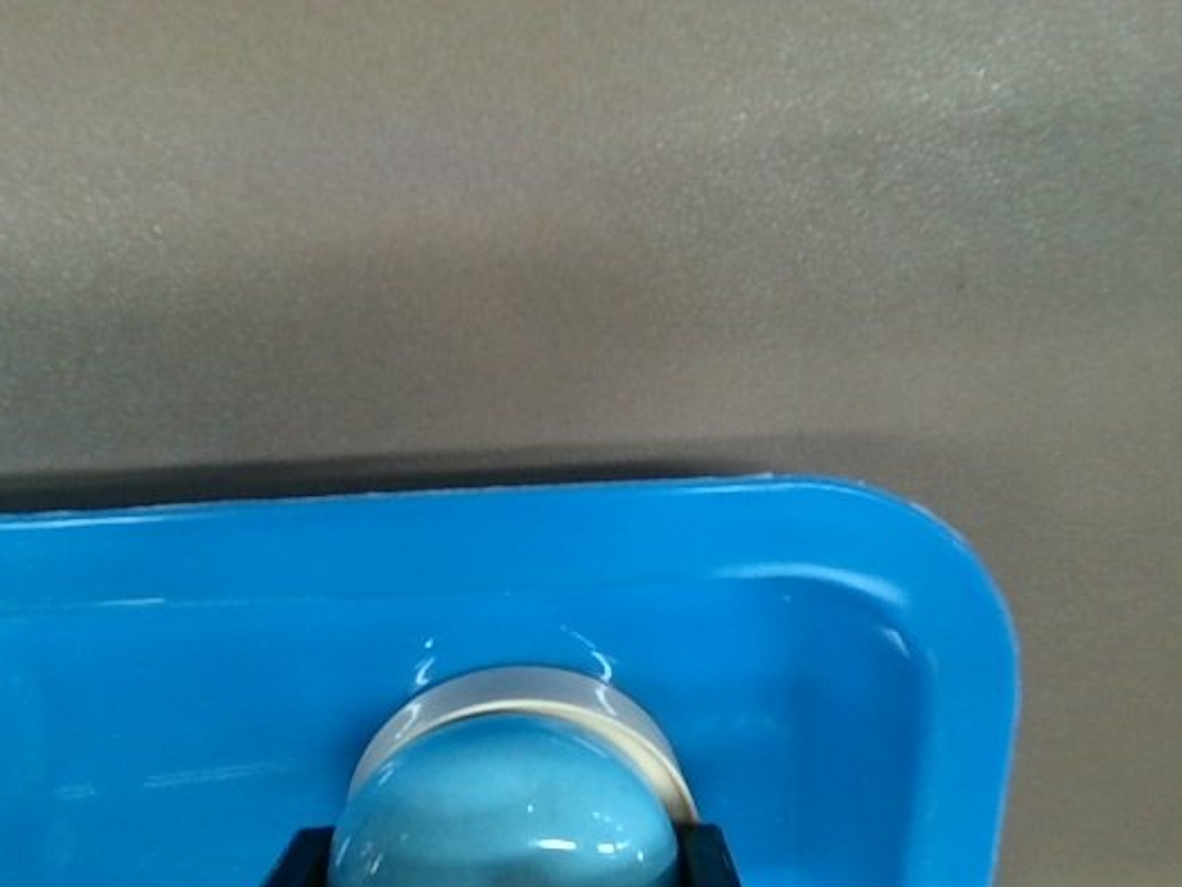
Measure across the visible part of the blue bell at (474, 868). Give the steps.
Physical size ≈ 5.4 cm
Edges: (330, 864), (682, 876)
Size in the image = sqrt((682 - 330)^2 + (876 - 864)^2) = 352 px
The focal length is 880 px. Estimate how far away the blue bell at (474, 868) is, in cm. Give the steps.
Distance from the camera = focal length * physical size / size in the image = 880 * 5.4 / 352 = 13.5 cm
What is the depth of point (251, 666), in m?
0.15
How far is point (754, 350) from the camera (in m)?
0.14
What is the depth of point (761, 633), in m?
0.15
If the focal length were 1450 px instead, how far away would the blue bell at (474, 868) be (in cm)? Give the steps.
Distance from the camera = focal length * physical size / size in the image = 1450 * 5.4 / 352 = 22.2 cm
